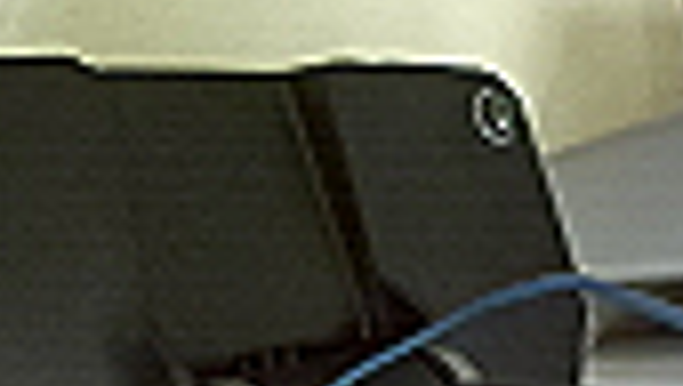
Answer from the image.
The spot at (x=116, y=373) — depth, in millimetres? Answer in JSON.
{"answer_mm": 435}
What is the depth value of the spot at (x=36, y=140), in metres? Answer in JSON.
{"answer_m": 0.459}
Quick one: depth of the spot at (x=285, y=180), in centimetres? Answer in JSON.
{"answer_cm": 60.6}
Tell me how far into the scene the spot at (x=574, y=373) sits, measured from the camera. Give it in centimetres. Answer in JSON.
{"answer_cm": 66.2}
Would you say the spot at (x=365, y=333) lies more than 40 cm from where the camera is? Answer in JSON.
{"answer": true}
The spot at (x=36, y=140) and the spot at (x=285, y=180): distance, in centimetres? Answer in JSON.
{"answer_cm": 21.2}
